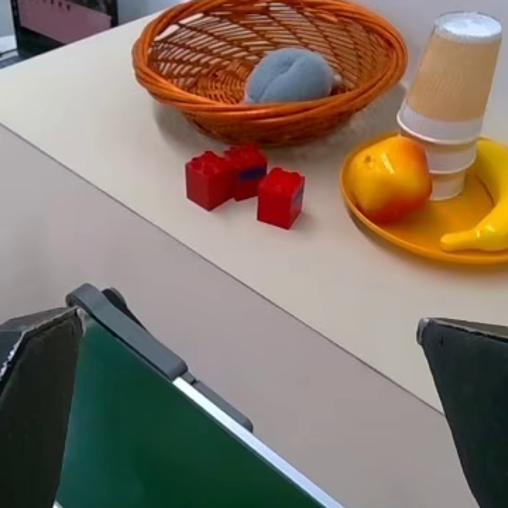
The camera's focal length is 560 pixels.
<question>30 mm wide hole, the paper cup seen at (443,106) pass or not
Reply YES or NO.</question>
<answer>NO</answer>
<question>Estimate the real-world distance between the paper cup seen at (443,106) and the yellow plate seen at (419,230).</question>
<answer>99 mm</answer>
